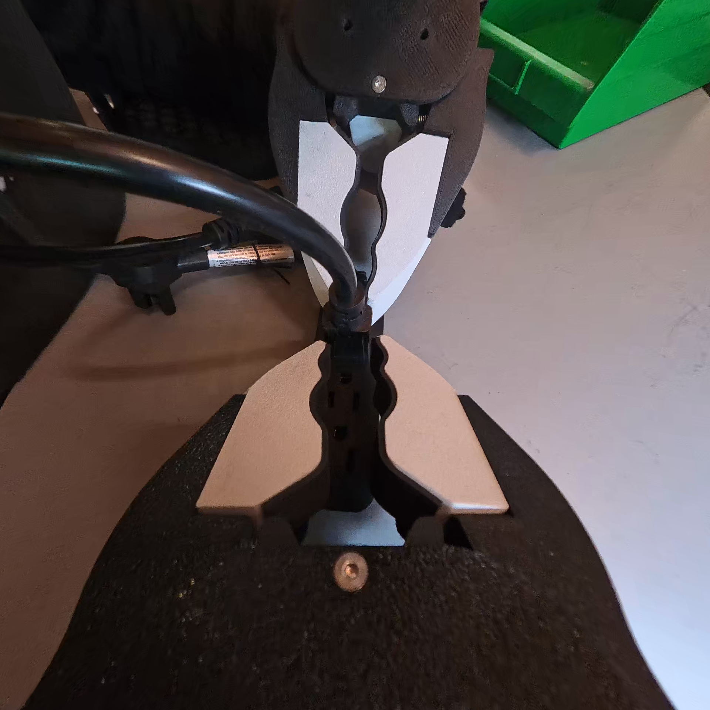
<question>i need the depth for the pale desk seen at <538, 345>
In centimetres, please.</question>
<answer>19.2</answer>
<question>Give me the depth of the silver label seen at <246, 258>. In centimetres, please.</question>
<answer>20.0</answer>
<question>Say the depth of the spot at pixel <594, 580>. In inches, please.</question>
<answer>2.0</answer>
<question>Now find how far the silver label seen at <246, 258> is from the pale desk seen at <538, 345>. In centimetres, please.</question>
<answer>20.0</answer>
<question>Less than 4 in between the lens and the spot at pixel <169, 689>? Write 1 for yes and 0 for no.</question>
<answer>1</answer>
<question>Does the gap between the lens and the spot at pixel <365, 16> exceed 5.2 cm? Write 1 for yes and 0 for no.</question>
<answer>1</answer>
